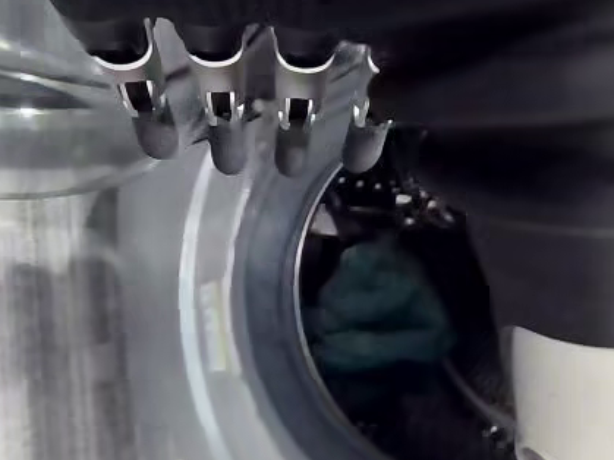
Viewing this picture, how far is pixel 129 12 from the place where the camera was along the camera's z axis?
0.302ft

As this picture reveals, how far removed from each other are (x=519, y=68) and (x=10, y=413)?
2.109 feet

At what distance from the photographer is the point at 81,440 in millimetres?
564

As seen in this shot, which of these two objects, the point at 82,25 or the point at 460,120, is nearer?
the point at 460,120

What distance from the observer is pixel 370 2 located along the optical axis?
0.222ft

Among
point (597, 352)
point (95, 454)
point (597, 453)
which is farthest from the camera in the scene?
point (95, 454)

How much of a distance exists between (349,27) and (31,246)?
24.52 inches

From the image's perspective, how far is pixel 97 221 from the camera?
25.36 inches

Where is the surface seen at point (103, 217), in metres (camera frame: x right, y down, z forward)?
(-0.298, -0.018, 0.651)

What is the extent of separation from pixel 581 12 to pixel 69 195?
68.2 cm

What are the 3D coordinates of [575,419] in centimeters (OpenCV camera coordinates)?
(6.5, 4.6, 10.7)

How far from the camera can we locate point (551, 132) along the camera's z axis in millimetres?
68

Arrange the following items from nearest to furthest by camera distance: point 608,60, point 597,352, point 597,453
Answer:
point 608,60
point 597,352
point 597,453

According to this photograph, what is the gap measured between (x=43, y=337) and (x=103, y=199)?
20.5 cm

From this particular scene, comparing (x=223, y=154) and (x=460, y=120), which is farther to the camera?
(x=223, y=154)

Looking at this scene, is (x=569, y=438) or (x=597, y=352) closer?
(x=597, y=352)

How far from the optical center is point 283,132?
209 mm

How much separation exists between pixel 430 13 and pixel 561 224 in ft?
0.13

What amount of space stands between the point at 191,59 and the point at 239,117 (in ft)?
0.19

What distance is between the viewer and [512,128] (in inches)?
2.81

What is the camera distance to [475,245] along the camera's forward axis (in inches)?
3.25

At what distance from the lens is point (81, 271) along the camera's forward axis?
0.61m

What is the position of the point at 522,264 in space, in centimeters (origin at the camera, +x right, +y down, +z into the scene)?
(3.6, 0.6, 7.3)
